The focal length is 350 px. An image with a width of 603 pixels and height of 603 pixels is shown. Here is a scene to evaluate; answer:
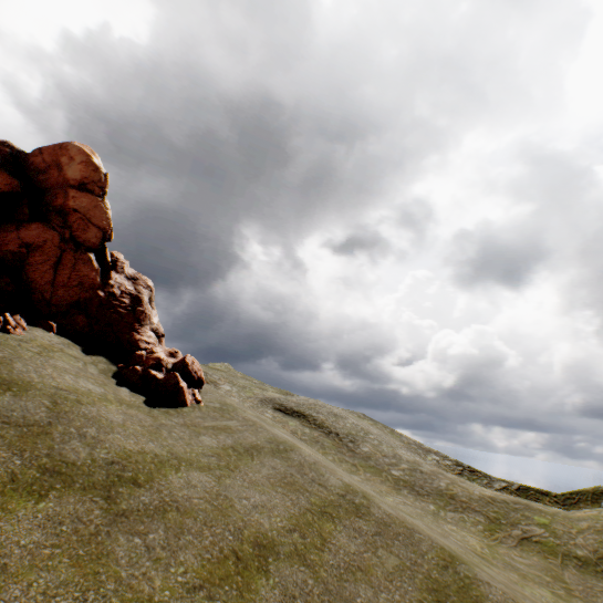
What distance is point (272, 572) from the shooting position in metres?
7.11

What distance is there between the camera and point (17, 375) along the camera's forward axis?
30.8ft

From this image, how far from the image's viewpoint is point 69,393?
9815 mm

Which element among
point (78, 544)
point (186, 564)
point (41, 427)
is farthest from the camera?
point (41, 427)

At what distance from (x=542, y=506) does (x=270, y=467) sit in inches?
1054

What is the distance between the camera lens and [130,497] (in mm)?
7286

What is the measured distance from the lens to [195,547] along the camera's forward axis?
6886 millimetres

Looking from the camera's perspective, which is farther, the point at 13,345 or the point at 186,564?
the point at 13,345

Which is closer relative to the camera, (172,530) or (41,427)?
(172,530)

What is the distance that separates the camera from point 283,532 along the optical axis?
27.5 feet

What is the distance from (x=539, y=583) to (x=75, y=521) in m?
19.9

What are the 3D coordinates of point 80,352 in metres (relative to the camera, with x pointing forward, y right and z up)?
(13.66, -8.43, -1.95)

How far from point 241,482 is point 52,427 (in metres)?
4.76

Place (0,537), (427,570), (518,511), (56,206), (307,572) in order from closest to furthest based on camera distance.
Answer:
(0,537)
(307,572)
(427,570)
(56,206)
(518,511)

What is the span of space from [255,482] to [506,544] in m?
19.2

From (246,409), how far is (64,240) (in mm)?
10587

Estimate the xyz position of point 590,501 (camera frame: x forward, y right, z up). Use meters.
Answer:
(39.59, 32.30, -22.42)

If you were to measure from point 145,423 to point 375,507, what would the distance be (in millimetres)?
7413

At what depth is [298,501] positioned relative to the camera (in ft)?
32.5

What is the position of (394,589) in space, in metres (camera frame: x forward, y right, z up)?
(7.98, 2.07, -6.40)

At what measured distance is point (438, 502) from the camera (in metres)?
24.2

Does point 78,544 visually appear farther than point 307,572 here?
No

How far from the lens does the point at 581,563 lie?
1949 centimetres
